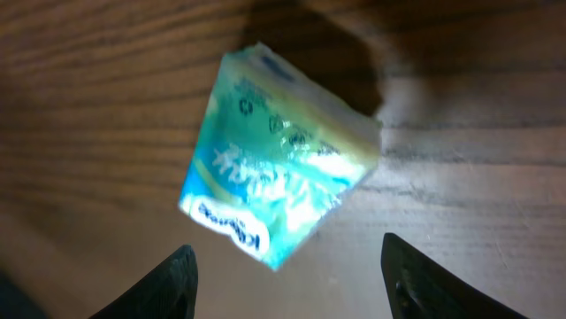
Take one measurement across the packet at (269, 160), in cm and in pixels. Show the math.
Real size ≈ 4.8 cm
Edge pixels: (205, 116), (335, 205)
Size in pixels = sqrt((335 - 205)^2 + (205 - 116)^2) = 158 px
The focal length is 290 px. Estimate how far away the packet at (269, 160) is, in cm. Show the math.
Depth = focal length * real size / size in pixels = 290 * 4.8 / 158 = 8.8 cm
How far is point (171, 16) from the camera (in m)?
0.103
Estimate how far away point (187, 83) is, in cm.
11.7
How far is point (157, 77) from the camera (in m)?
0.119
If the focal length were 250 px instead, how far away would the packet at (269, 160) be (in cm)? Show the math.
Depth = focal length * real size / size in pixels = 250 * 4.8 / 158 = 7.6 cm
